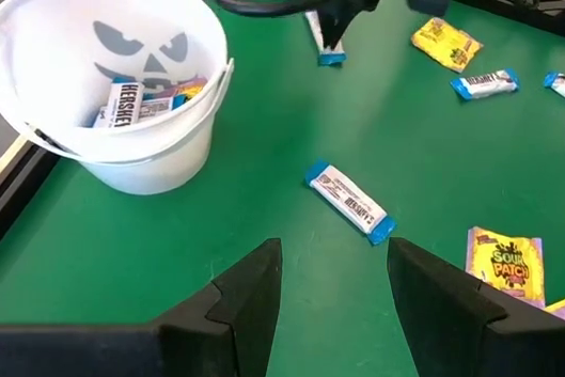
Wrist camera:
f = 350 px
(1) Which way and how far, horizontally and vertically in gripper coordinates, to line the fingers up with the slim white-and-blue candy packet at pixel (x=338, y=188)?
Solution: 1.7 centimetres right and 5.0 centimetres down.
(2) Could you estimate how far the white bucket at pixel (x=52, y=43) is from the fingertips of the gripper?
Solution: About 28.0 centimetres.
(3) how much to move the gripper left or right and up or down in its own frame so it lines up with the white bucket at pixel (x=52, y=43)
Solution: 20.1 centimetres left and 7.5 centimetres up.
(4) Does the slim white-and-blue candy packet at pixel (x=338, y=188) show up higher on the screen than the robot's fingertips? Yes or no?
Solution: Yes.
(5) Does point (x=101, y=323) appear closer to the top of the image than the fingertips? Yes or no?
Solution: No.
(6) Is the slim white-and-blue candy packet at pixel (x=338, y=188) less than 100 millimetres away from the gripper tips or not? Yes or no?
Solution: no
